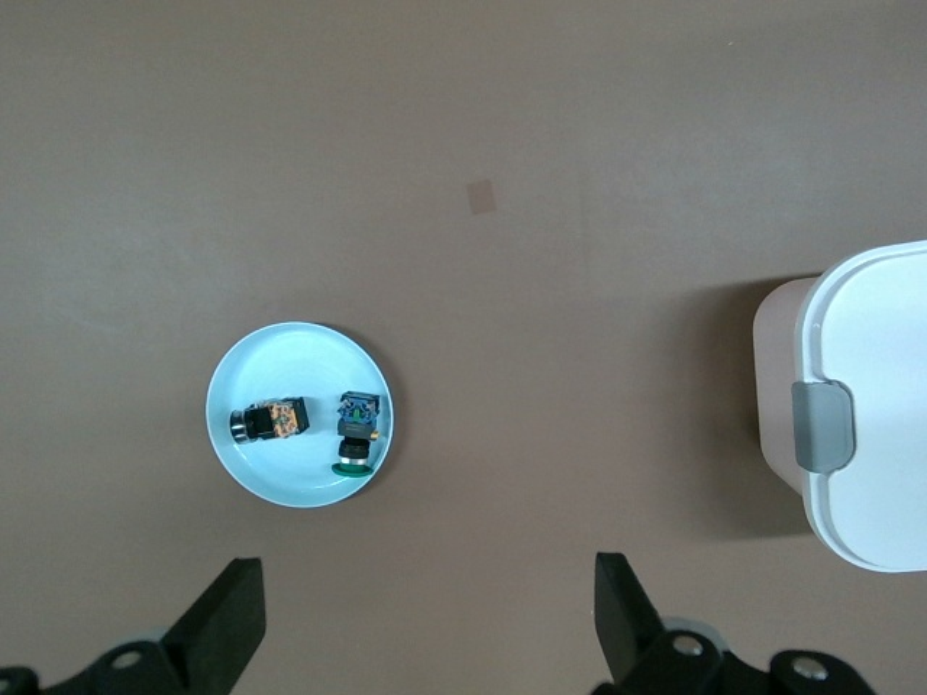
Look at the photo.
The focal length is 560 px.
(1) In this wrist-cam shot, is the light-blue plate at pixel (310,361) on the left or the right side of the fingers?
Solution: Left.
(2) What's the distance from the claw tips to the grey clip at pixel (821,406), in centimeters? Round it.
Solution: Roughly 34 cm.
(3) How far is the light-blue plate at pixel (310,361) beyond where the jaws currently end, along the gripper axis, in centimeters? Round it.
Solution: Roughly 39 cm.
